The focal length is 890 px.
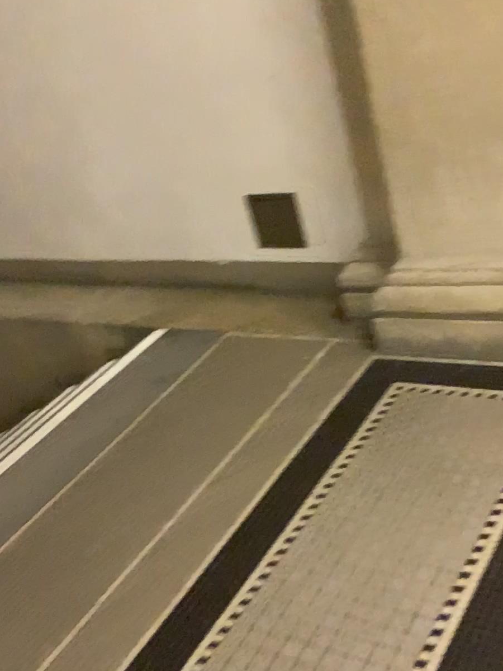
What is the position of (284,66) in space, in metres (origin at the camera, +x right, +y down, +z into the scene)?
(0.11, -0.85, 2.79)

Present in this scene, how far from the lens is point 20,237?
3976 mm

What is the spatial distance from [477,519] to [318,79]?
147 cm

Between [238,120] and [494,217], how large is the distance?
3.34ft

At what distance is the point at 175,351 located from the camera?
310cm

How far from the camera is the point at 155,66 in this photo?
3.06m

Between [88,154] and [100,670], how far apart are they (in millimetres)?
2155

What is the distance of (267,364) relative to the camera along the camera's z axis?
2.85 m

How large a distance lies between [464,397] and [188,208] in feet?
4.61

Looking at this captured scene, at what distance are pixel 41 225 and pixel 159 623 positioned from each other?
2.33m

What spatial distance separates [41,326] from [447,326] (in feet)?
6.30

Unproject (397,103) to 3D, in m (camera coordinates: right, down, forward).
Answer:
(0.39, -0.61, 2.34)

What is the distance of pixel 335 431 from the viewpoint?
7.85 feet

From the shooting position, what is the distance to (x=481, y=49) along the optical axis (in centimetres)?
215

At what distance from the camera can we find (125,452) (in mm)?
2615

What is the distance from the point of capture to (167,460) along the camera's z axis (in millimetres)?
2508

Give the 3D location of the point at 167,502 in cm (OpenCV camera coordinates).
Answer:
(-22, 44, 232)

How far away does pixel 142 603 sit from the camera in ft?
6.57
